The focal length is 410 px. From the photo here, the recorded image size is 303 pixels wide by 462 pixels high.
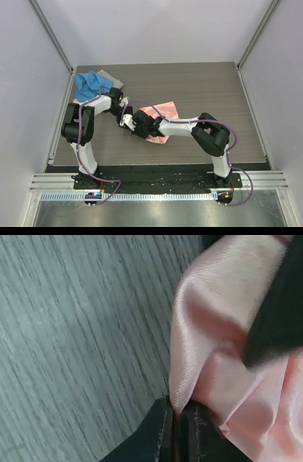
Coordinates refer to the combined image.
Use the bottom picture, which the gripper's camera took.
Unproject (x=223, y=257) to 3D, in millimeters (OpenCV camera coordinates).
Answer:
(21, -27, 122)

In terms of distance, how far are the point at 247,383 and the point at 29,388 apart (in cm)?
7.6

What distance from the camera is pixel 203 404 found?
5.39 inches

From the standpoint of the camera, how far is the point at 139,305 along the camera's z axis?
0.478ft

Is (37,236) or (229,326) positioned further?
(37,236)

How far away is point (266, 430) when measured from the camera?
0.440 ft

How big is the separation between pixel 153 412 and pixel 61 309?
0.05m

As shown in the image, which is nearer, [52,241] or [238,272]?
[238,272]

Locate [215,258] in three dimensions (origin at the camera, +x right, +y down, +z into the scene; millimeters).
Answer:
(19, -27, 122)

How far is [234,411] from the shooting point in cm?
13.0

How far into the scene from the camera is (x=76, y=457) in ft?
0.51

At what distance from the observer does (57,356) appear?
0.485ft

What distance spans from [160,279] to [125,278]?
12 mm

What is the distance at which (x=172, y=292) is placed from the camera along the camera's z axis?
0.14 metres

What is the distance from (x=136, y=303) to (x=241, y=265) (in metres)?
0.04

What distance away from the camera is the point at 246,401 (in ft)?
0.43

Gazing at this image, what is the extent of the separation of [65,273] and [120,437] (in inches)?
2.45

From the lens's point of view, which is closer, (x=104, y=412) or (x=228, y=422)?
(x=228, y=422)

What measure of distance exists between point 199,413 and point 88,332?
0.05 metres

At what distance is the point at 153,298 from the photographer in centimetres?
14.6

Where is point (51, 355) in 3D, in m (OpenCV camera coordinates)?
(-0.034, 0.003, 0.147)
